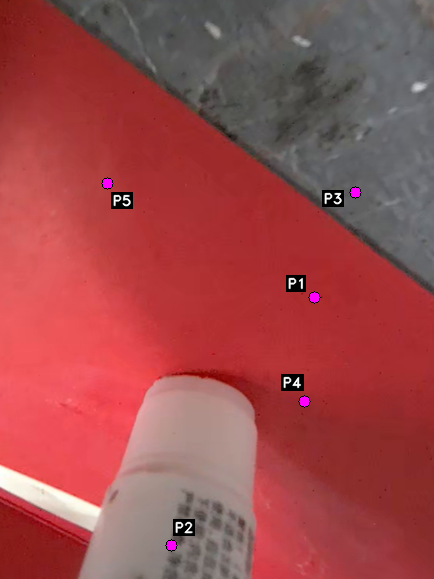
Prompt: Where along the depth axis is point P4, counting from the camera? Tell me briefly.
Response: About 110mm from the camera.

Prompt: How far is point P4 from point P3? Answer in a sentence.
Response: It comes to 46mm.

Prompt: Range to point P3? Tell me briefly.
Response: About 85mm from the camera.

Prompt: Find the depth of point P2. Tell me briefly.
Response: 79mm, roughly.

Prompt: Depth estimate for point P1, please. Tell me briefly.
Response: Estimated at 96mm.

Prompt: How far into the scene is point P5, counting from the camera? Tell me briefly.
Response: Somewhere near 84mm.

